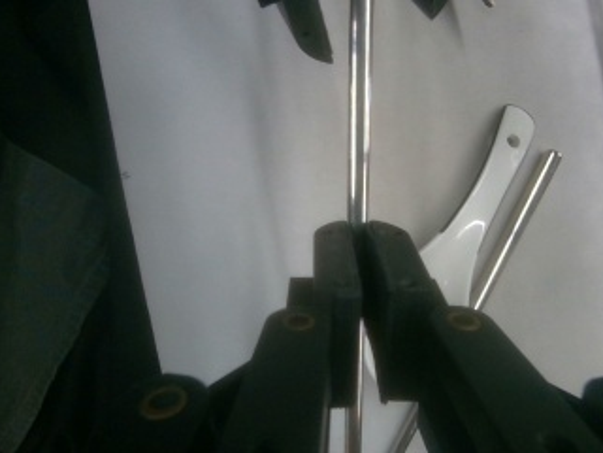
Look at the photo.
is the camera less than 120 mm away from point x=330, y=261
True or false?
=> true
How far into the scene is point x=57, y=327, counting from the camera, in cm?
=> approx. 21.8 cm
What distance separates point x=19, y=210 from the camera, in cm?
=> approx. 21.9 cm
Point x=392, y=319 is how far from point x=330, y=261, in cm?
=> approx. 1.9 cm
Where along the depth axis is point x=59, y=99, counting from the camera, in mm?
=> approx. 217 mm
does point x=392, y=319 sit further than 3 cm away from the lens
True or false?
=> true
